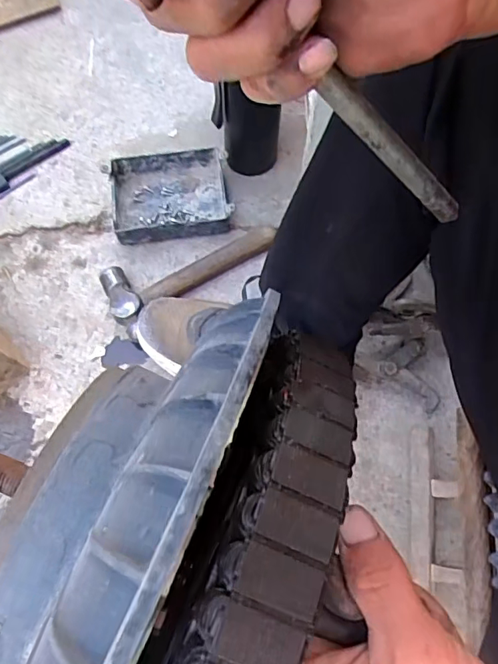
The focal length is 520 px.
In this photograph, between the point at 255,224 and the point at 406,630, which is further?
the point at 255,224

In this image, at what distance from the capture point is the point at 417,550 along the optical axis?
2.017 feet

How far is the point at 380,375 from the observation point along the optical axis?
688mm

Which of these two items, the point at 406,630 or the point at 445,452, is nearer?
the point at 406,630

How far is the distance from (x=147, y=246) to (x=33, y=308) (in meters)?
0.178

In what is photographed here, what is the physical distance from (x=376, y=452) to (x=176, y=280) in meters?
0.346

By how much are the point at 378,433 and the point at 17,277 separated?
21.17 inches

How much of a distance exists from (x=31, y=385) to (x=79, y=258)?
0.617 ft

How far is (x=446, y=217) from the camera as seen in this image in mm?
260

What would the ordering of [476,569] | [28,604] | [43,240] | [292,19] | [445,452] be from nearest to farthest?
[28,604] → [292,19] → [476,569] → [445,452] → [43,240]

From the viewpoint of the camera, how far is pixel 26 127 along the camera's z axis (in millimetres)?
787

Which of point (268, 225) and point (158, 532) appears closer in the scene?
point (158, 532)

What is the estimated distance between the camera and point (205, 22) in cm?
16.5

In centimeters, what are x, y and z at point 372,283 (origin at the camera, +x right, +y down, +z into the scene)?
(10.6, -4.2, 44.5)

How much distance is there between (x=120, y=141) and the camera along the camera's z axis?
79.1 centimetres

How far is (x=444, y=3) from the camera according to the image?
16.6cm

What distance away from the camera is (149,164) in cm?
74.8

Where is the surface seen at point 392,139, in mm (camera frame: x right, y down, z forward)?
(62, -83, 223)

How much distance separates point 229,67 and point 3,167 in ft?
2.290

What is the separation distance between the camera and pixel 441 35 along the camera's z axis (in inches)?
6.99

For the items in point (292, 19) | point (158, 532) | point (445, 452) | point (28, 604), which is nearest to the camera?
point (158, 532)

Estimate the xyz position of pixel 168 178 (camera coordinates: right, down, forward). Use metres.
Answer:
(-0.119, -0.227, 0.764)

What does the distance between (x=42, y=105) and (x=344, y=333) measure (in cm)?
61.0
